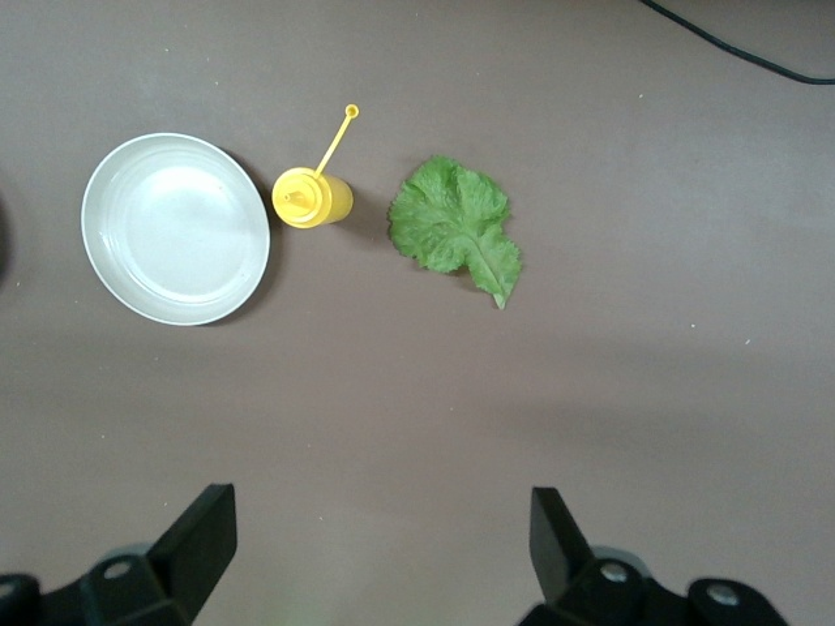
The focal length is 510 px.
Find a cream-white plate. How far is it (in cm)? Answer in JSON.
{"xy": [175, 228], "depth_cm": 54.0}
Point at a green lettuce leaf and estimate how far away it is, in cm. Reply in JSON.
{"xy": [448, 214], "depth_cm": 52.1}
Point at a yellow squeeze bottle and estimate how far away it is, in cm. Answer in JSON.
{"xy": [311, 198], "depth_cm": 38.8}
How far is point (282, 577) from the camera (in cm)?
63.5
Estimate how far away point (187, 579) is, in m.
0.12
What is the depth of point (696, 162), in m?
0.52
